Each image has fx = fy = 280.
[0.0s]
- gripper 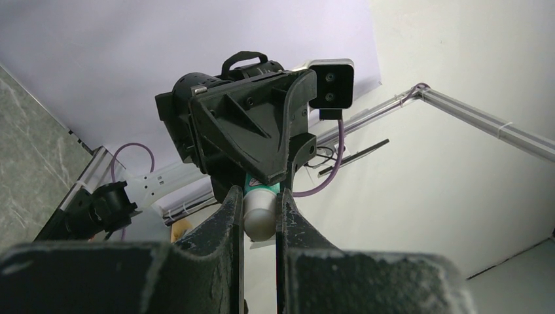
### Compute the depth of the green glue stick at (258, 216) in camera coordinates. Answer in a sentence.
The green glue stick at (258, 216) lies at roughly 4.0 inches from the camera.

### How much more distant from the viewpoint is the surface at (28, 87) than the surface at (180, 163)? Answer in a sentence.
Measured from the camera, the surface at (28, 87) sits behind the surface at (180, 163) by 4.4 inches.

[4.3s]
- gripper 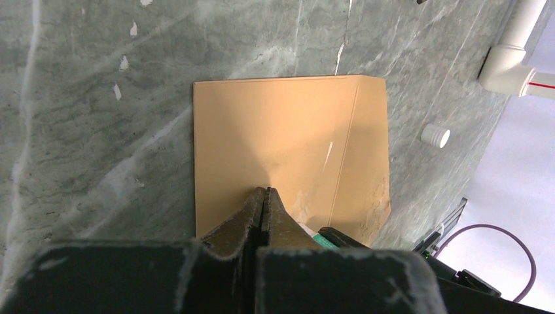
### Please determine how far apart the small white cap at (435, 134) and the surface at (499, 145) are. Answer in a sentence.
The direct distance between the small white cap at (435, 134) and the surface at (499, 145) works out to 19.7 inches.

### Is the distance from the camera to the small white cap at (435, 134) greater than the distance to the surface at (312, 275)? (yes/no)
yes

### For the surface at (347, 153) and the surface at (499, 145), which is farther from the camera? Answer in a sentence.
Between the surface at (347, 153) and the surface at (499, 145), the greater distance from the camera belongs to the surface at (499, 145).

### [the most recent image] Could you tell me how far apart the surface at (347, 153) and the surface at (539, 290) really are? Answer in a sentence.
Going straight from the surface at (347, 153) to the surface at (539, 290) covers 30.1 inches.

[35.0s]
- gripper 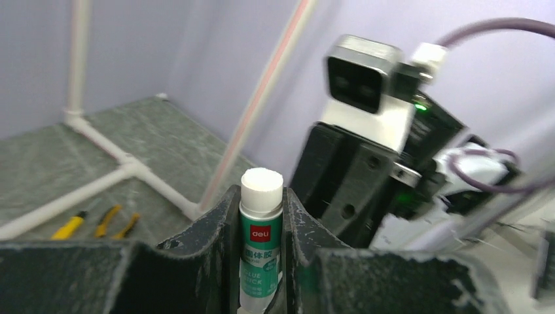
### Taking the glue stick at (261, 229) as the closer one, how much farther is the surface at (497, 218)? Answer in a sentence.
Subtracting the depth of the glue stick at (261, 229) from that of the surface at (497, 218) gives 25.4 inches.

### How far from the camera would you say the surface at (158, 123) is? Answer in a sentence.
Relative to the camera, the surface at (158, 123) sits at a depth of 32.8 inches.

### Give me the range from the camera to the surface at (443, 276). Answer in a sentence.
From the look of it, the surface at (443, 276) is 1.3 inches from the camera.

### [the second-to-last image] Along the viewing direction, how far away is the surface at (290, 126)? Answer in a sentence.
Looking through the camera, the surface at (290, 126) is about 5.8 inches away.

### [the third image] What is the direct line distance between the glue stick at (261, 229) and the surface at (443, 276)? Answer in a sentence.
The distance from the glue stick at (261, 229) to the surface at (443, 276) is 2.4 inches.

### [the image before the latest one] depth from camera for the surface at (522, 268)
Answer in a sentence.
The range from the camera to the surface at (522, 268) is 25.7 inches.

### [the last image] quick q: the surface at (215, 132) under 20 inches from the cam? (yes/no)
no

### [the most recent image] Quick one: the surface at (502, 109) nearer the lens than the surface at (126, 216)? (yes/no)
no

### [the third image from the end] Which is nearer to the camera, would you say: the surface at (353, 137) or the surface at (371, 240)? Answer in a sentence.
Weighing the surface at (353, 137) against the surface at (371, 240) for camera distance, the nearer is the surface at (353, 137).

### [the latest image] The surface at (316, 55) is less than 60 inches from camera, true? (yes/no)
yes

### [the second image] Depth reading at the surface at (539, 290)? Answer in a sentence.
The surface at (539, 290) sits 25.1 inches from the camera.

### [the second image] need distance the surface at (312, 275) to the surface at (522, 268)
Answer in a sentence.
The real-world distance between the surface at (312, 275) and the surface at (522, 268) is approximately 34.5 inches.

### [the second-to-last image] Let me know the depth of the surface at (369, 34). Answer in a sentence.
The distance from the camera to the surface at (369, 34) comes out to 6.4 inches.

